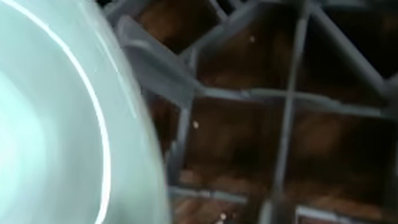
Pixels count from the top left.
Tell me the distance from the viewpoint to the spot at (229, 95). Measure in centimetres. The z-distance from the camera to the spot at (229, 95) is 18.4cm.
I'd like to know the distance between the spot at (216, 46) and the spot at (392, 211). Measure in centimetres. The vector from the spot at (216, 46) to the spot at (392, 211) has a length of 8.5cm.
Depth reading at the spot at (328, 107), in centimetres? Relative to the camera, the spot at (328, 107) sits at a depth of 17.7cm.
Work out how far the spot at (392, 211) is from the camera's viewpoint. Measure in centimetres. The spot at (392, 211) appears at a camera distance of 17.1cm.
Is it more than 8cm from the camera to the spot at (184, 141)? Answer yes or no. Yes
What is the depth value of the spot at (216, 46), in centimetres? From the lens, the spot at (216, 46) is about 18.6cm away.
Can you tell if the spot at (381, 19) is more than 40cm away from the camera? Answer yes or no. No
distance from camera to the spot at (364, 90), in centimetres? The depth of the spot at (364, 90) is 17.5cm.
